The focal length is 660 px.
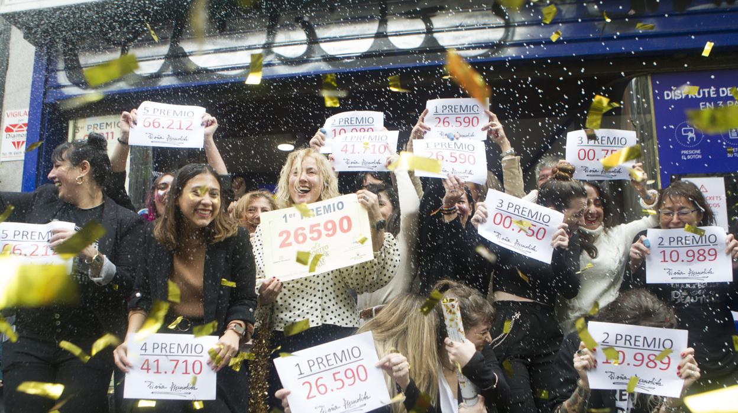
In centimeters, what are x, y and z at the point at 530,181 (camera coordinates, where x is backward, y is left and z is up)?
(-845, -208, 32)

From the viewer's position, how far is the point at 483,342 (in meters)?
2.89

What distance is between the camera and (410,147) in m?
3.90

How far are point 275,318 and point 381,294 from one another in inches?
26.9

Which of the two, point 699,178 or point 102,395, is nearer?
point 102,395

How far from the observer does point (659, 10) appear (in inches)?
217

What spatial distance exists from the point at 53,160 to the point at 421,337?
7.07 ft

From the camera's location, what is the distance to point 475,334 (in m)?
2.87

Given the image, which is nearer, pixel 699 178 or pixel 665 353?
pixel 665 353

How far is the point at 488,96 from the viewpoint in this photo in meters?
5.93

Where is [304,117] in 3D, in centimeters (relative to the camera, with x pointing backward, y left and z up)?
(-671, 65, 91)

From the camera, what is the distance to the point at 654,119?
5.26 m

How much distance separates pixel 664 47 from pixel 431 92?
1969 millimetres

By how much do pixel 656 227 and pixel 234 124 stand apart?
4.56 metres

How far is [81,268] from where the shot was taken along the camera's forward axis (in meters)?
3.07

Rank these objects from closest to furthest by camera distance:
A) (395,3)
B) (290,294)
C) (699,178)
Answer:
(290,294)
(699,178)
(395,3)

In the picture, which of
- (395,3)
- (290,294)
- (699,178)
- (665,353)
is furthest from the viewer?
(395,3)

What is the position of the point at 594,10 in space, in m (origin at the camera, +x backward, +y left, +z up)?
(-5.57, -1.90, 1.66)

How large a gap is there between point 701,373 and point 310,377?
6.21 ft

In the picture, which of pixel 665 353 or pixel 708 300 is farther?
pixel 708 300

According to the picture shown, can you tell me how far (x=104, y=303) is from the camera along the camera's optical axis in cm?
320

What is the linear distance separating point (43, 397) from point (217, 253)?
102 cm

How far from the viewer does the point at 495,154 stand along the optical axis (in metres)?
7.23
